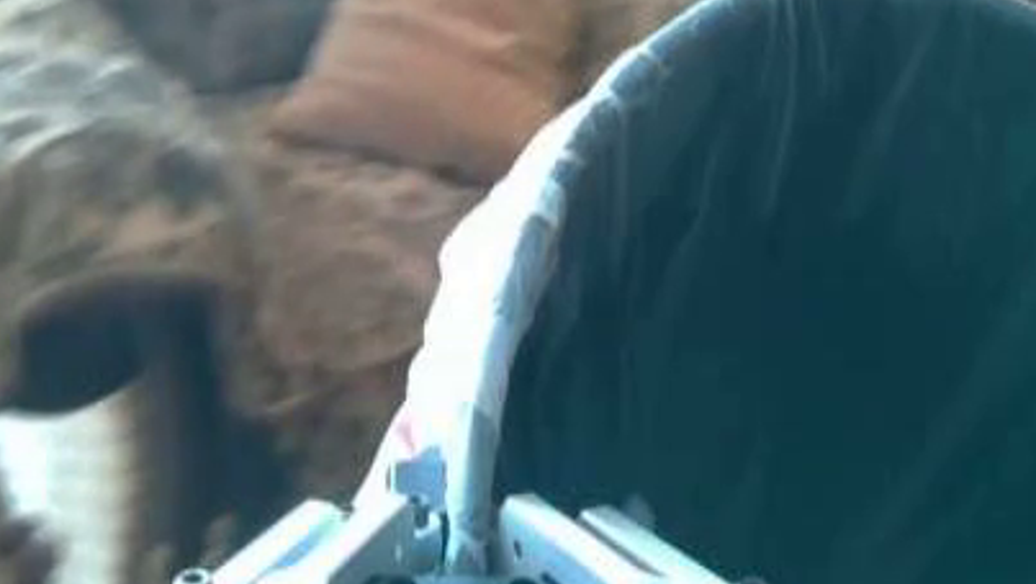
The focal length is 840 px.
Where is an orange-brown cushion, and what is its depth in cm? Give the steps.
Pixel: (446, 52)
Opposite edges: (335, 8), (568, 62)
Size in the image = sqrt((568 - 335)^2 + (62 - 8)^2) = 239 px
True size: about 37.2 cm
Depth = focal length * true size / size in the image = 840 * 37.2 / 239 = 130.7 cm
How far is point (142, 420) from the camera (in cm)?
81.0
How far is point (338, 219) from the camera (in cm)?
108.0
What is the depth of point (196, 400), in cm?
80.7
